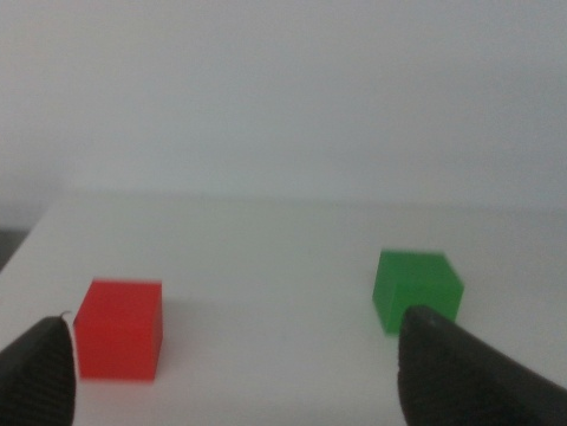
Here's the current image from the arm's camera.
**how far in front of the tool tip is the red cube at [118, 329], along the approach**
about 19.0 cm

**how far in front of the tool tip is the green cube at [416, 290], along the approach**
about 25.0 cm

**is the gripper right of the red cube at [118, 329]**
yes

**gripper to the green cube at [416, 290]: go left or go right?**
right

